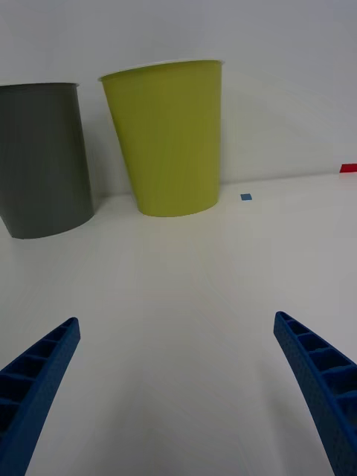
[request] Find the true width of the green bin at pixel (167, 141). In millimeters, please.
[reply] My estimate is 168 mm.
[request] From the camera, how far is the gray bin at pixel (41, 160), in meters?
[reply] Around 0.444 m.
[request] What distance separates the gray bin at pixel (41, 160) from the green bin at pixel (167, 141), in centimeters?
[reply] They're about 19.6 cm apart.
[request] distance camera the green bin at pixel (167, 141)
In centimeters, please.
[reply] Around 44.4 cm.
